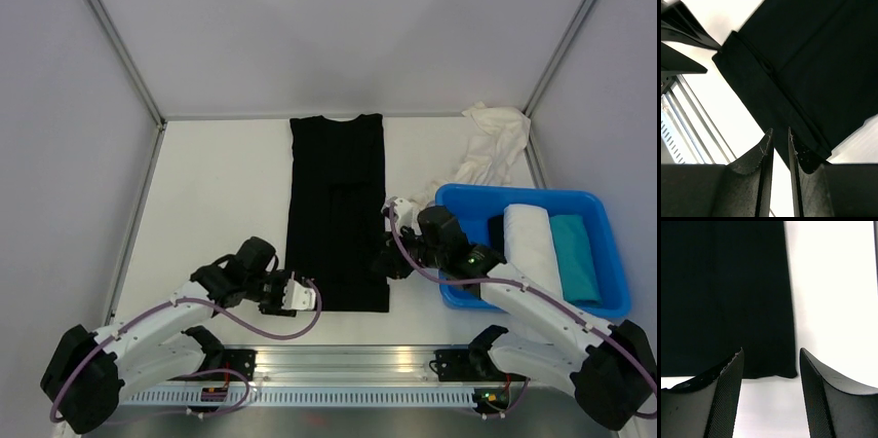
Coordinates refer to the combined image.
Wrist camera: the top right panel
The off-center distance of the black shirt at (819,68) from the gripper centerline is 0.057 meters right.
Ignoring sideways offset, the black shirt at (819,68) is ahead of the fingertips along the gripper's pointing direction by 0.131 meters.
